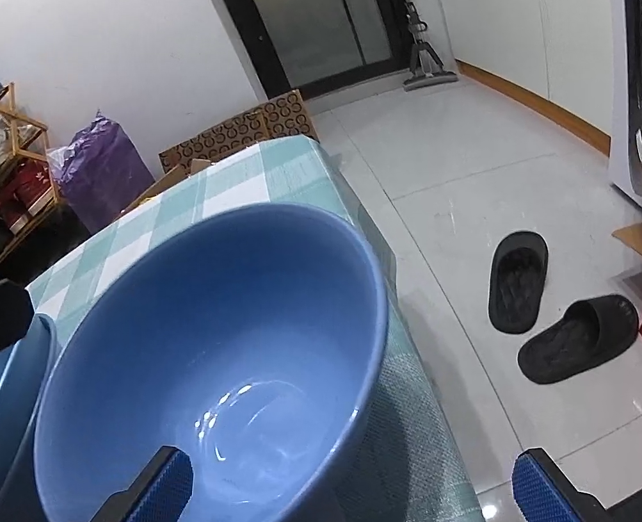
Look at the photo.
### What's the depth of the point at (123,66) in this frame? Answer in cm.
Close to 102.2 centimetres.

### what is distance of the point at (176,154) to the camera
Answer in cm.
The depth is 119.8 centimetres.

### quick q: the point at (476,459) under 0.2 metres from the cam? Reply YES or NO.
NO.

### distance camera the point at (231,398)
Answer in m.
Around 0.204 metres.

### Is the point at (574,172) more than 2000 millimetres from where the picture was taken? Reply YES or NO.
NO.

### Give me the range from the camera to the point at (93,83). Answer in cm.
Roughly 101.8 centimetres from the viewpoint.

